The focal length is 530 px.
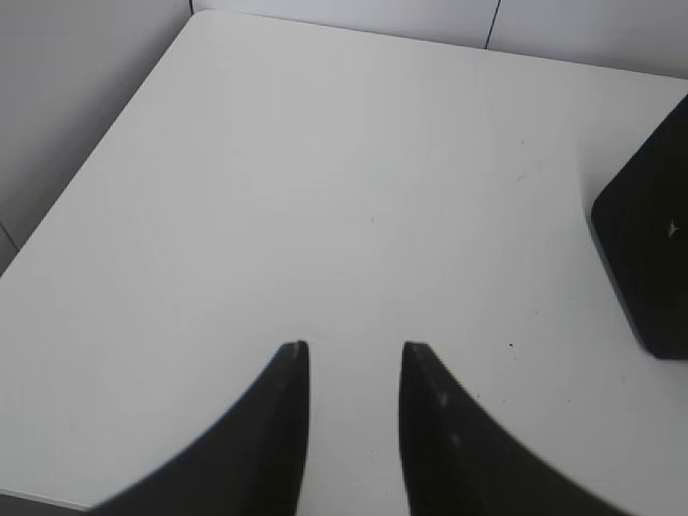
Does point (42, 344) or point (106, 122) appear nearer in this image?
point (42, 344)

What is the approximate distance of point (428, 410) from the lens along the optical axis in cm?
8.8

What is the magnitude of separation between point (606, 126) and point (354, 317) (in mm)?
383

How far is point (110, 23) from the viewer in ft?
1.727

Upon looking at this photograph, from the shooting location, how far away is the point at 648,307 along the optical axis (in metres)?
0.381

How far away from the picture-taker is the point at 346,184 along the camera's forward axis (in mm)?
475

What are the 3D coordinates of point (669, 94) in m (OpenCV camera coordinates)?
(0.384, -0.178, 0.636)

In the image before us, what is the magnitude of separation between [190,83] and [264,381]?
1.729ft

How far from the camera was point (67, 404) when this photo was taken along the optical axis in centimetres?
32.0

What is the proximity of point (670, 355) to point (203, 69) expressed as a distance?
20.26 inches

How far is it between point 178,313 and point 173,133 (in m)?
0.208

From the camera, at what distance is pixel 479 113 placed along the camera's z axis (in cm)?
57.2

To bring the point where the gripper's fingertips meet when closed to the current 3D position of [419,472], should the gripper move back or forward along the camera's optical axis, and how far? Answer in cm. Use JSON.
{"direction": "back", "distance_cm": 2.6}

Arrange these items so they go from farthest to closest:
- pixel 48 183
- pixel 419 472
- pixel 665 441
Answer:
pixel 48 183, pixel 665 441, pixel 419 472

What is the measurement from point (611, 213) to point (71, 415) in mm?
421

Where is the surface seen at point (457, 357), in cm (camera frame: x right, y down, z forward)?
(7.6, 7.9, 36.5)

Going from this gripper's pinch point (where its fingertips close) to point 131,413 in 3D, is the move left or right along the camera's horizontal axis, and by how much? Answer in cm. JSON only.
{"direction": "left", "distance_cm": 13.2}

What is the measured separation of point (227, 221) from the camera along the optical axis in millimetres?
432

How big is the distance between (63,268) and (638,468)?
0.406 metres

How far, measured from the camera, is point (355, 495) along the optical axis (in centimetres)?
29.9

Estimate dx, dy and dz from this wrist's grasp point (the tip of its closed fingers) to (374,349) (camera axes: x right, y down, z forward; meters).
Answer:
(0.017, 0.041, 0.242)

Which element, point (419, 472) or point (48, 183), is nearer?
point (419, 472)

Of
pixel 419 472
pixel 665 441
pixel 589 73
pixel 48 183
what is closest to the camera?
pixel 419 472

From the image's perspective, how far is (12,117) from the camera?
1.370 ft

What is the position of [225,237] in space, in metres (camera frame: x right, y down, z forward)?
(-0.097, -0.005, 0.420)

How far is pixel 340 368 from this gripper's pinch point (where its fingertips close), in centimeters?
23.6
